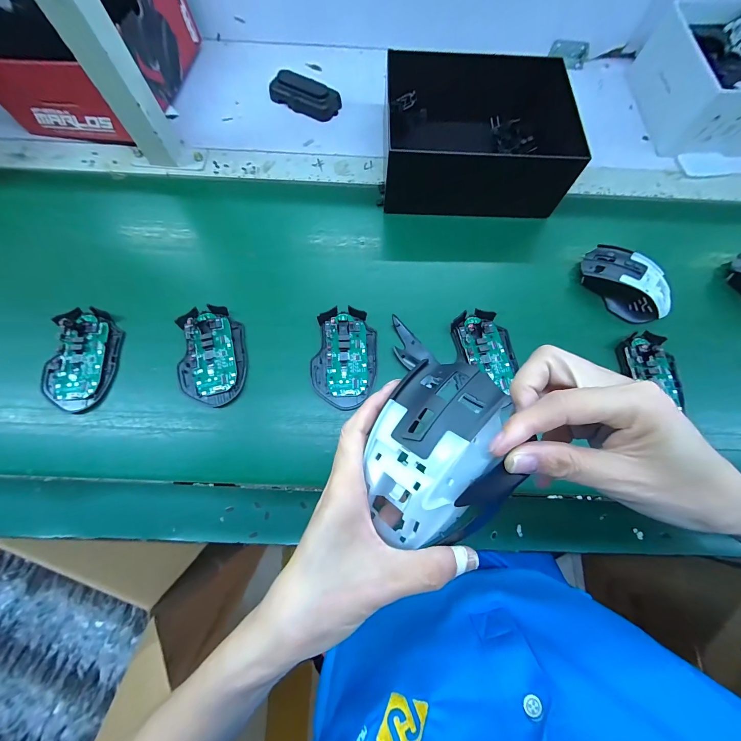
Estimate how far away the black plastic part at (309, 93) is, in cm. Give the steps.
Opposite edges: (271, 81), (339, 110)
True span ≈ 11.2 cm
Span in pixels = √((339 - 271)² + (110 - 81)²) = 74 px
Focal length ≈ 320 px
Depth = focal length · true span / span in pixels = 320 · 11.2 / 74 = 48.4 cm
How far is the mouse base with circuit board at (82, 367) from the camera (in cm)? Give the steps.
Opposite edges: (80, 308), (80, 414)
True span ≈ 11.5 cm
Span in pixels = 414 - 308 = 106 px
Depth = focal length · true span / span in pixels = 320 · 11.5 / 106 = 34.7 cm
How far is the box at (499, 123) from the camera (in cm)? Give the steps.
Opposite edges: (386, 148), (589, 148)
True span ≈ 27.1 cm
Span in pixels = 589 - 386 = 203 px
Depth = focal length · true span / span in pixels = 320 · 27.1 / 203 = 42.7 cm
